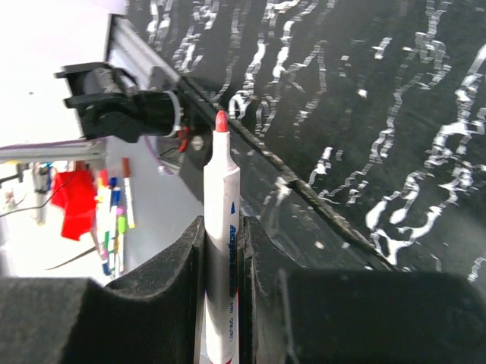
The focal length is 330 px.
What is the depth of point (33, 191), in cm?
121.4
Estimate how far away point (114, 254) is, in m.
0.728
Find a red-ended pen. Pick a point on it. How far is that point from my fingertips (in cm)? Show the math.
Where the fingertips would meet: at (224, 223), depth ≈ 14.9 cm
Red-ended pen: at (221, 170), depth ≈ 13.2 cm
Forward = object depth − fingertip depth = 13.2 − 14.9 = -1.7 cm
Right of the fingertips ≈ 0.0 cm
Down from the fingertips ≈ -2.3 cm
Distance = √(forward² + right² + down²) = √((-1.7)² + 0.0² + (-2.3)²) = 2.9 cm
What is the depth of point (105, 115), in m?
0.373
